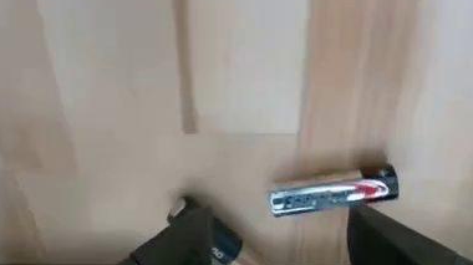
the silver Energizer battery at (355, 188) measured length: 50 millimeters.
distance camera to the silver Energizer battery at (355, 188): 156 millimeters.
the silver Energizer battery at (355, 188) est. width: 12 millimeters.
